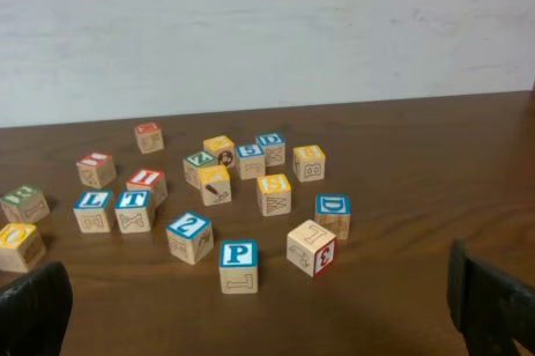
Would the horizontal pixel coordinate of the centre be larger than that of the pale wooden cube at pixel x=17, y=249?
yes
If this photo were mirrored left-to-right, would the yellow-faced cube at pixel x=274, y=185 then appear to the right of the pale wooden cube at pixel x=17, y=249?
no
